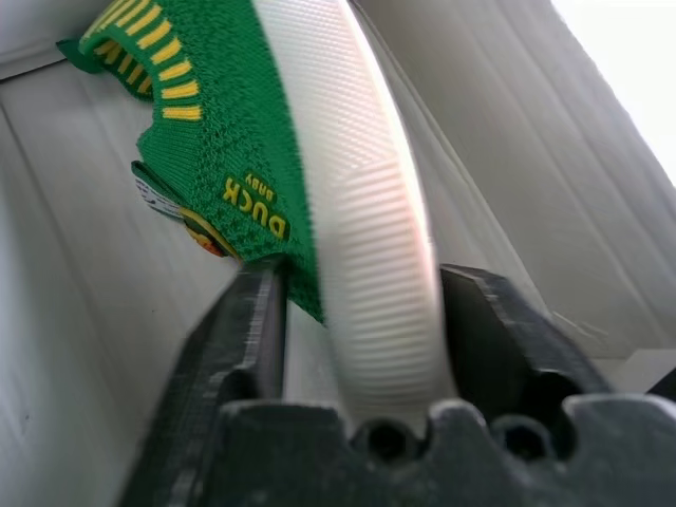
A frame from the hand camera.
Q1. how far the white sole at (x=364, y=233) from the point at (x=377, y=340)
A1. around 19 mm

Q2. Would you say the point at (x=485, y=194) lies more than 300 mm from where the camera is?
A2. no

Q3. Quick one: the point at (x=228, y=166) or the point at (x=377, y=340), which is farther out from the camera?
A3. the point at (x=228, y=166)

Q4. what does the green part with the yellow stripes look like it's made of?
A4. it looks like knitted fabric.

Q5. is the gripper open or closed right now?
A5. partly open, around the white sole

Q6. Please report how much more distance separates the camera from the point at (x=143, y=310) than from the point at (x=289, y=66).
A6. around 77 mm

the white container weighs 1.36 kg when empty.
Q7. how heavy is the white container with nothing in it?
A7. it weighs 1.36 kg when empty.

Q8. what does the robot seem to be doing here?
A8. picking up a small shoe

